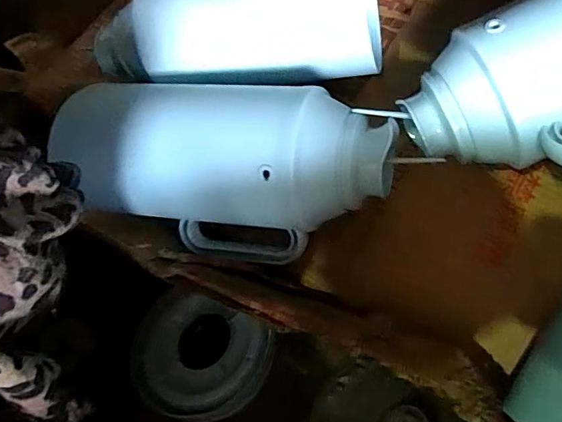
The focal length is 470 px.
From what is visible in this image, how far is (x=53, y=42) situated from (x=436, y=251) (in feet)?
2.161

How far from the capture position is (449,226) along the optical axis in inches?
19.44

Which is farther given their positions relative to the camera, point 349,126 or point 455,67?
point 349,126

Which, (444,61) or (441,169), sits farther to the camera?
(441,169)

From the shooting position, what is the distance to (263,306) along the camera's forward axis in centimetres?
45.1

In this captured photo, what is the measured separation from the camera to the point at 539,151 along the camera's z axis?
1.288ft

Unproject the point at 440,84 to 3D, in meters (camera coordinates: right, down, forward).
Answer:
(0.149, -0.117, 0.416)

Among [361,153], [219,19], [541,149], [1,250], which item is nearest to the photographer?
[1,250]

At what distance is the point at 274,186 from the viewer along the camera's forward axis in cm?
47.8

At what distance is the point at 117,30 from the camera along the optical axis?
604 mm

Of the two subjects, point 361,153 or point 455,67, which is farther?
point 361,153

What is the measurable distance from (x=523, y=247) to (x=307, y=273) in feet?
0.763

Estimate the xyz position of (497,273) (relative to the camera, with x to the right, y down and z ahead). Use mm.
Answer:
(220, 64, 469)

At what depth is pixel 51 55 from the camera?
30.27 inches

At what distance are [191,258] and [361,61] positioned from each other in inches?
11.56

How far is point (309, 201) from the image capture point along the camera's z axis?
479 millimetres

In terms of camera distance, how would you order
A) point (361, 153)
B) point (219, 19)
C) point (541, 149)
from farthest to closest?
point (219, 19) > point (361, 153) > point (541, 149)

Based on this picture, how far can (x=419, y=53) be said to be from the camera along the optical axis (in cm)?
57.9

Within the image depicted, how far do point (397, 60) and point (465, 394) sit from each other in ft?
1.309

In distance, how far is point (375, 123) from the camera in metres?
0.474

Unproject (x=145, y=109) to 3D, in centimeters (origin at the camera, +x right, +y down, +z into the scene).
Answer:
(-13.8, -10.7, 51.0)

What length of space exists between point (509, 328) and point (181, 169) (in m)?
0.360

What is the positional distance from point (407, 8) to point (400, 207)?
0.290 meters
